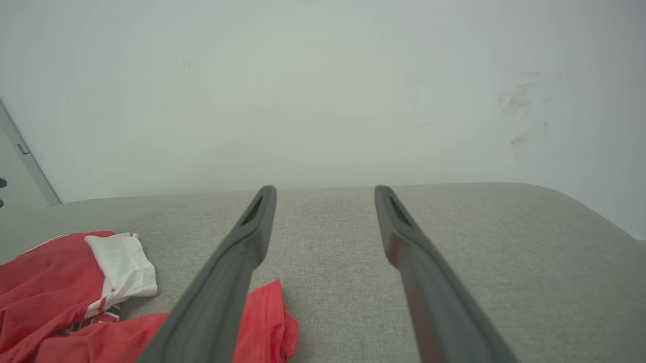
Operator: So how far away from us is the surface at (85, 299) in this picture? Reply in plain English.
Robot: 23.4cm.
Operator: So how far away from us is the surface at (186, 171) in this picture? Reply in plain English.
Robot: 69.2cm.
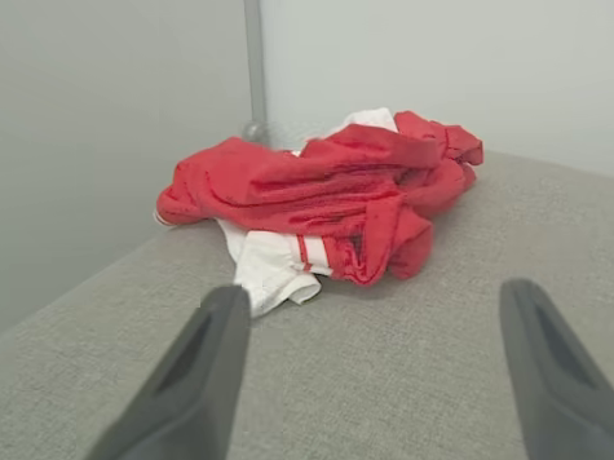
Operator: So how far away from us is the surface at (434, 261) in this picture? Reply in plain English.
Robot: 37.1cm.
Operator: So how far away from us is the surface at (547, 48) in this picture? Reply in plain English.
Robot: 67.7cm.
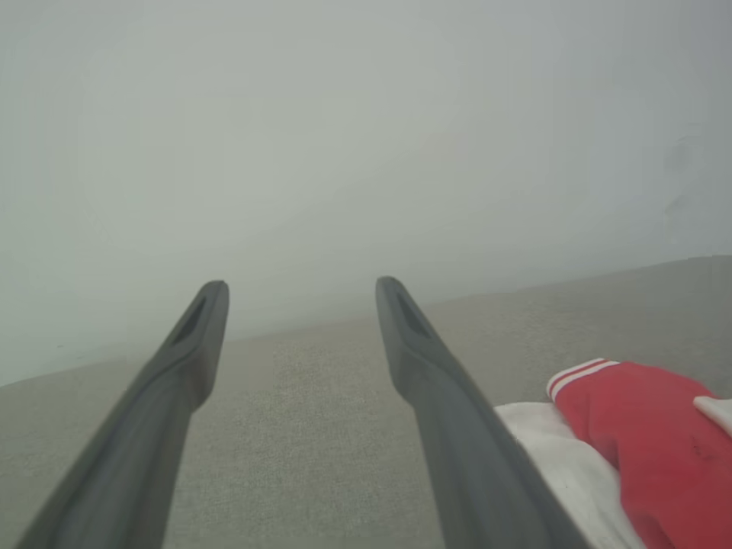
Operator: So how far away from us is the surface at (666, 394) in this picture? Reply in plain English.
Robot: 26.1cm.
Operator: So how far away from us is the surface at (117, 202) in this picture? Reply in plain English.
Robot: 50.3cm.
